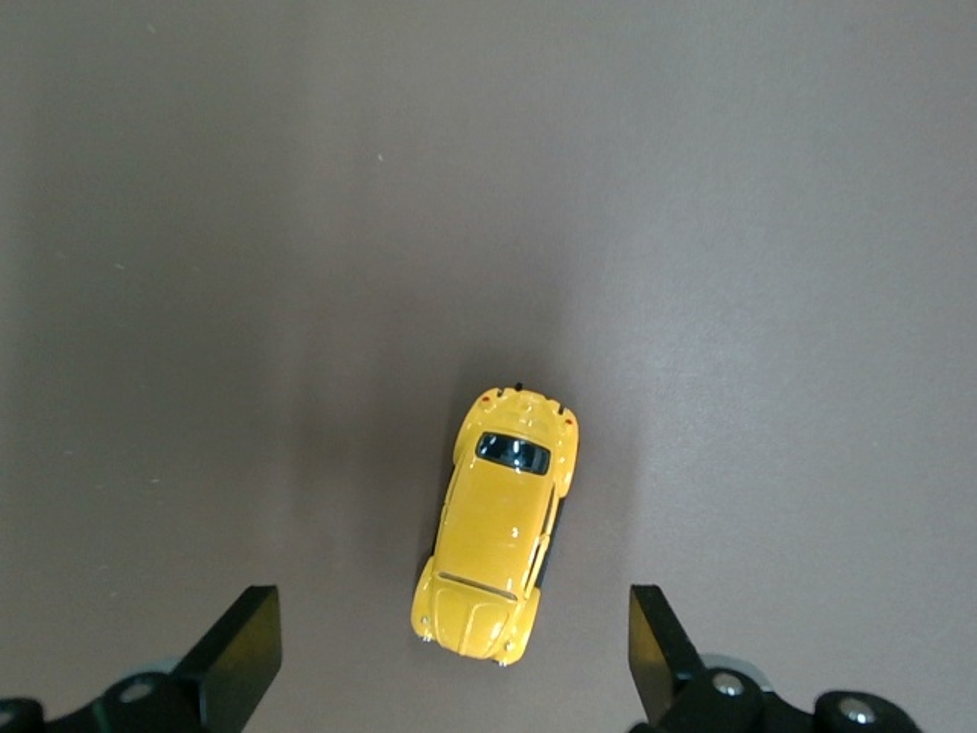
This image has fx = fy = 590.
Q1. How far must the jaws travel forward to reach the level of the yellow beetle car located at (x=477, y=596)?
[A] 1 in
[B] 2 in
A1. [B] 2 in

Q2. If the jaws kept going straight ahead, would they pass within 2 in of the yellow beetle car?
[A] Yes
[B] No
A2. [A] Yes

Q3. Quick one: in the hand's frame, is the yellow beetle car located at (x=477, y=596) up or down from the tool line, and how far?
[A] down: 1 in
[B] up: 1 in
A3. [A] down: 1 in

